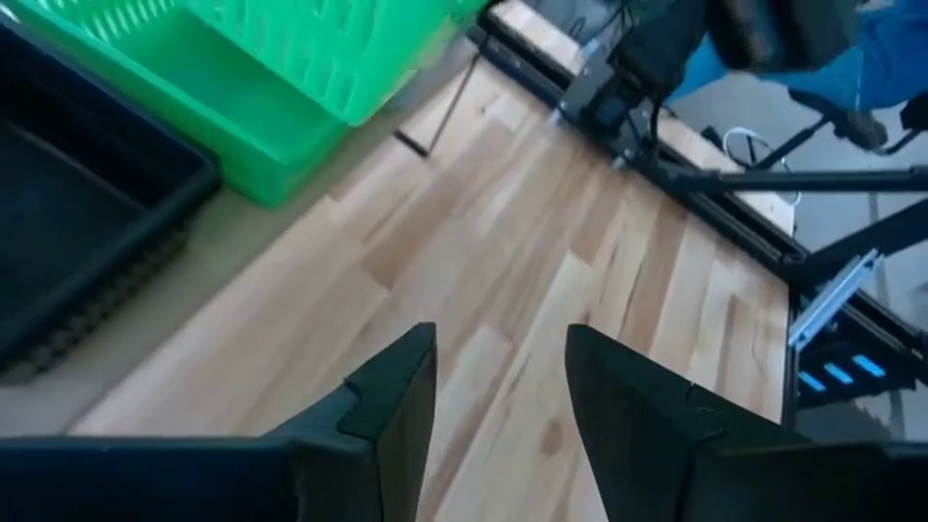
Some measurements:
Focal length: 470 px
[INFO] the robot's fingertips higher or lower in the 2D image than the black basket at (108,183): Lower.
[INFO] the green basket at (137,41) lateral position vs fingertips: Left: 20.6 centimeters.
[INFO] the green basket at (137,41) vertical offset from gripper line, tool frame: Up: 8.6 centimeters.
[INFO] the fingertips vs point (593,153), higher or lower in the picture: Lower.
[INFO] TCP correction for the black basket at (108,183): Left: 18.4 centimeters / up: 1.6 centimeters.
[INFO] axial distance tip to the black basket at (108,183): 12.7 centimeters.
